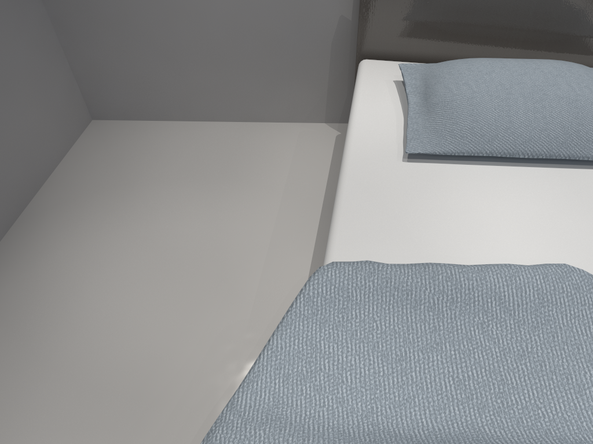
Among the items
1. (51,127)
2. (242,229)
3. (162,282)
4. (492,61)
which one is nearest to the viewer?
(492,61)

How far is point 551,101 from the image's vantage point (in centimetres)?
152

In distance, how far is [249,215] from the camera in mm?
2013

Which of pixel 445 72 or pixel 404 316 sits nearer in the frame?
pixel 404 316

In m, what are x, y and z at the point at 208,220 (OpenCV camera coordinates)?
(-0.34, -0.01, 2.00)

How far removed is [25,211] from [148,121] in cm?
68

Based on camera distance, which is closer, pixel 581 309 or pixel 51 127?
pixel 581 309

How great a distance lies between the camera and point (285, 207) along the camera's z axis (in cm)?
204

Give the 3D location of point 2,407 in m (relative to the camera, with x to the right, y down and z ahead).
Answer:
(-0.89, 0.56, 1.55)

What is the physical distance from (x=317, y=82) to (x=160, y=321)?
46.4 inches

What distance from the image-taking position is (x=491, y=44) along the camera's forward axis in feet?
6.06

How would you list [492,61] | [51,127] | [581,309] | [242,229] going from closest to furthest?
[581,309]
[492,61]
[242,229]
[51,127]

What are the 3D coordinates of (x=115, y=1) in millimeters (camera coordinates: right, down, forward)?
(-695, -848, 1972)

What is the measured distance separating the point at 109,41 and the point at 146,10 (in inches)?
9.2

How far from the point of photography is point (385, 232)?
140cm

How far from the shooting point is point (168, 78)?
2.23 m

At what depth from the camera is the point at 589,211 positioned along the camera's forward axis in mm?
1418

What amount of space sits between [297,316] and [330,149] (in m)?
1.19

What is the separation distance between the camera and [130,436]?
148 centimetres

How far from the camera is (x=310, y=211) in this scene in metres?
2.02

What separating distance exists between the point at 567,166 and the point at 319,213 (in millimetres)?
870

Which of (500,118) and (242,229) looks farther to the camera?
(242,229)

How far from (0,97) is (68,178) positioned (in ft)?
1.41
